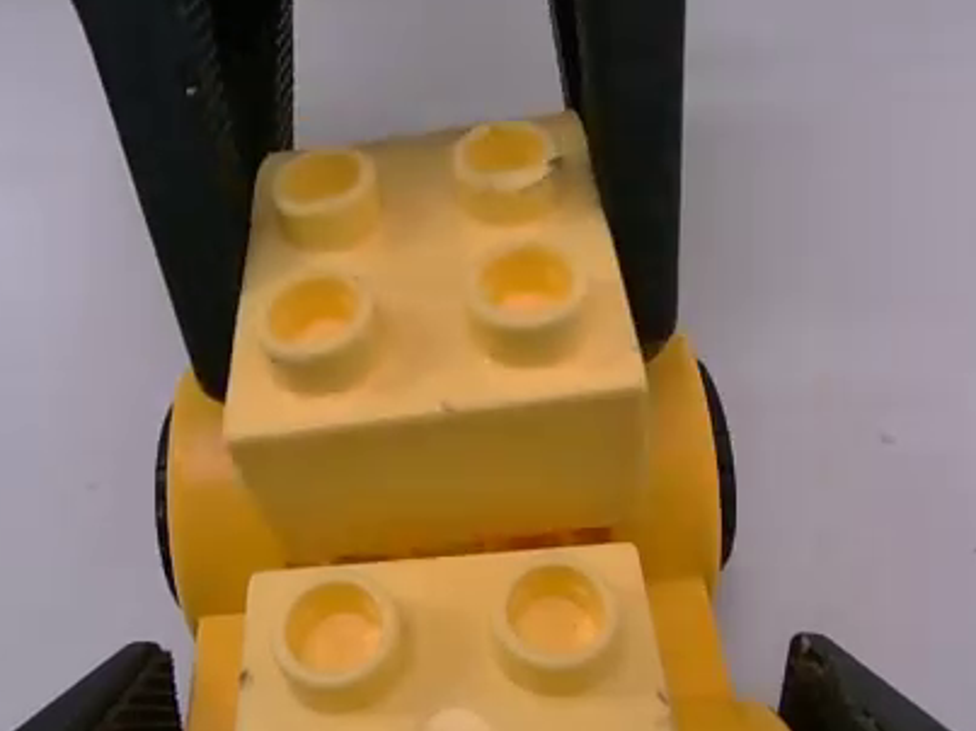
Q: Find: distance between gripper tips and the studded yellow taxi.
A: From the end effector fingertips to the studded yellow taxi it is 0.029 meters.
